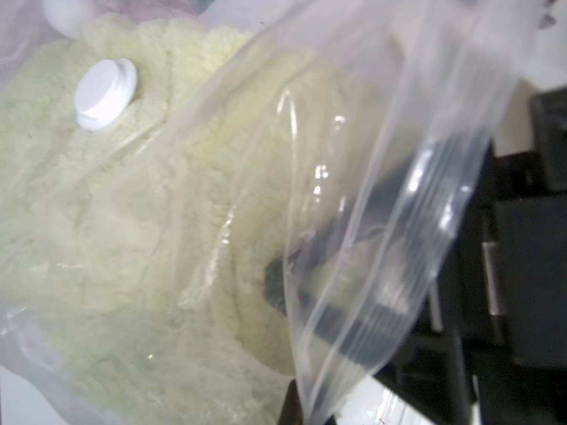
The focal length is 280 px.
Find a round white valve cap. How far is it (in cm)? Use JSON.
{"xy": [108, 83], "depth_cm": 17.2}
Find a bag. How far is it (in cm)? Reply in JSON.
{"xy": [215, 153], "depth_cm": 15.3}
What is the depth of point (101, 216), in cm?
16.0
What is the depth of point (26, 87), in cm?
22.1
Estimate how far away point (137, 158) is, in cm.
16.2
